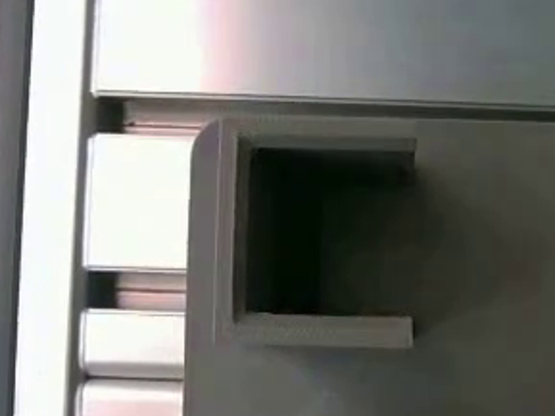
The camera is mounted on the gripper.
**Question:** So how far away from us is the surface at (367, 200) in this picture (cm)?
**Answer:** 16.4 centimeters

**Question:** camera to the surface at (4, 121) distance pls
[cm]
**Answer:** 18.7 centimeters

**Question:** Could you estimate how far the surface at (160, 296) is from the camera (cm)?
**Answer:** 17.8 centimeters

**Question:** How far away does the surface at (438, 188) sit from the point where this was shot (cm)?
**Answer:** 16.2 centimeters

